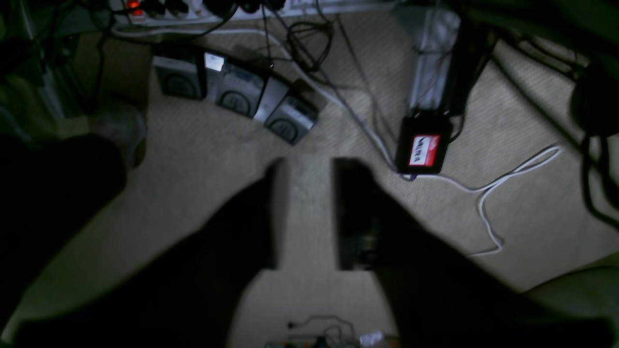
Q: Can you tell how far pixel (506,273) is from the camera?
A: 33.9 inches
Q: Checking: how far is pixel (594,233) from pixel (365,78)?
A: 30.5 inches
Q: i need the depth for pixel (365,78)
A: 20.5 inches
Q: please estimate depth for pixel (189,148)
A: 25.8 inches
Q: Find which of pixel (594,233) and pixel (507,145) lies farther from the camera.
A: pixel (594,233)
Q: Depth of pixel (314,156) from the viewer?
A: 25.3 inches
Q: Depth to pixel (464,179), please.
A: 26.0 inches
